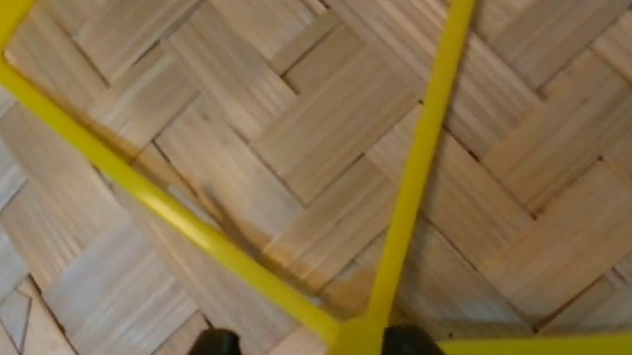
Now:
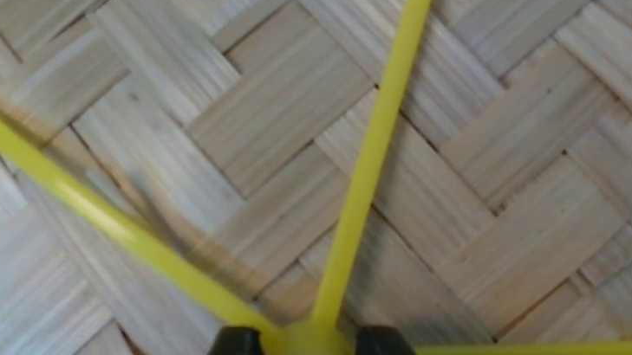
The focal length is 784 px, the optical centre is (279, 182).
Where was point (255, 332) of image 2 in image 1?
on the gripper
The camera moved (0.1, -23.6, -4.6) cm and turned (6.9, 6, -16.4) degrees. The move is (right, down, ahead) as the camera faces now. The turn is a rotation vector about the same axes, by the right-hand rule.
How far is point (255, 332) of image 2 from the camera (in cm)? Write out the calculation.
In image 1: it moves with the camera, so can't triangulate
Depth by eye: about 11.3 cm
